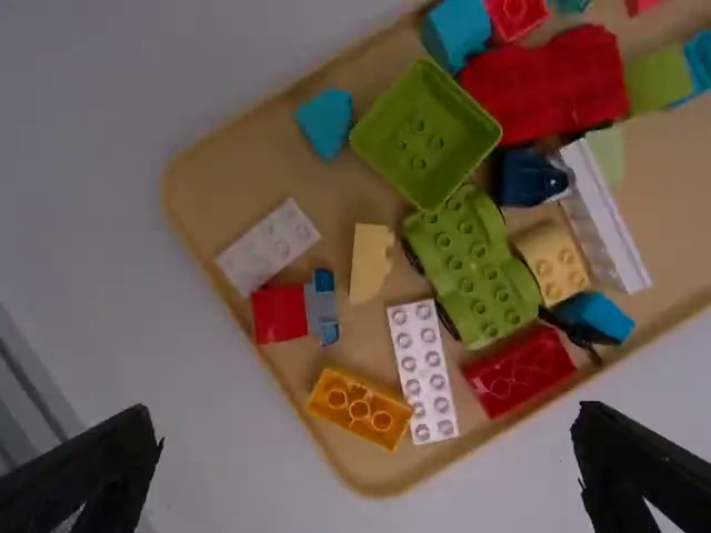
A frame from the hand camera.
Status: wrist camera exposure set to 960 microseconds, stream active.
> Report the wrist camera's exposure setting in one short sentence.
The wrist camera's exposure is set to 960 microseconds.
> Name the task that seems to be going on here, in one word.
Sorting
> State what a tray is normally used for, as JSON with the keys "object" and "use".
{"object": "tray", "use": "holding or carrying items"}
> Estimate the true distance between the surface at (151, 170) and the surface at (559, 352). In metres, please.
~0.289 m.
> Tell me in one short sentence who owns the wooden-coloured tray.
The photo doesn't show who owns the tray.
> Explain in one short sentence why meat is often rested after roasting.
Resting lets the juices redistribute, so the meat stays moist when it is carved.
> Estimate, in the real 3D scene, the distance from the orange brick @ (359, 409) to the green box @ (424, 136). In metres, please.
~0.174 m.
